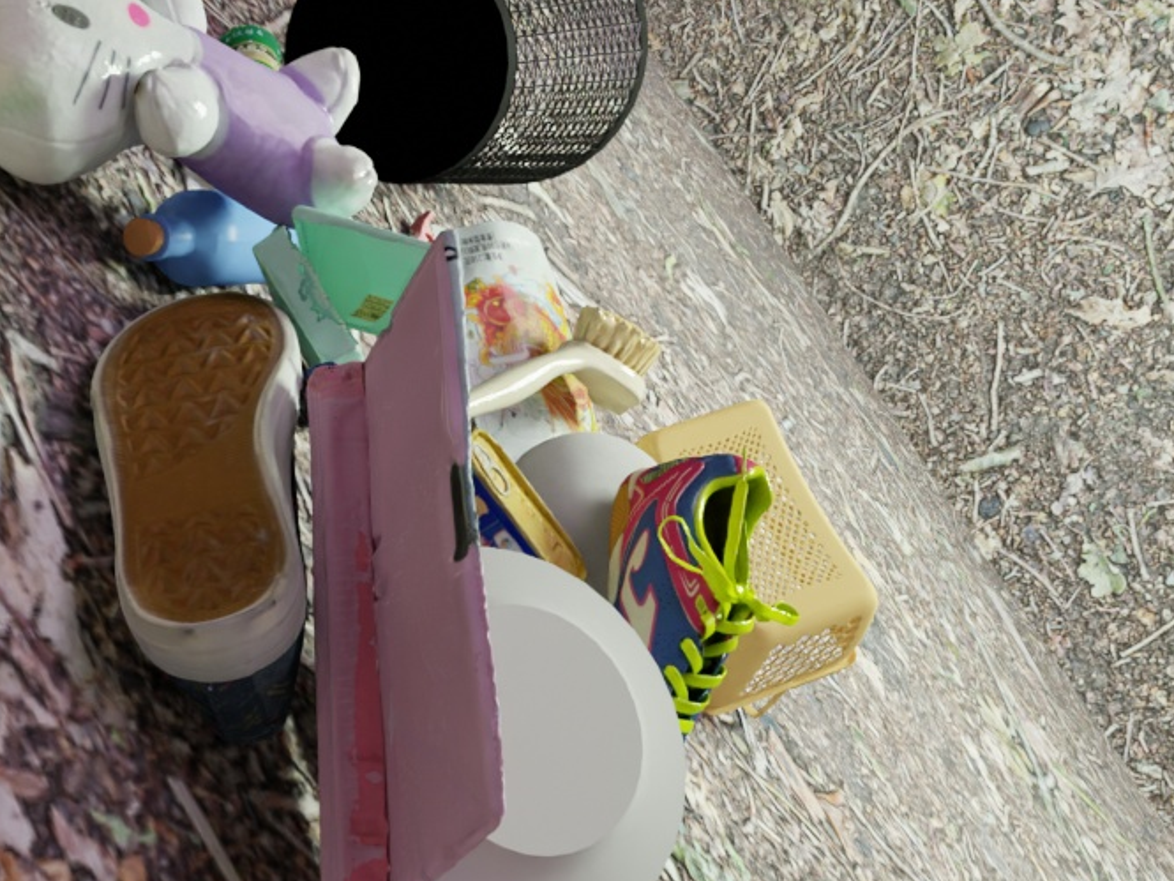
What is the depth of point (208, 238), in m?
0.78
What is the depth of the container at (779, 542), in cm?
109.9
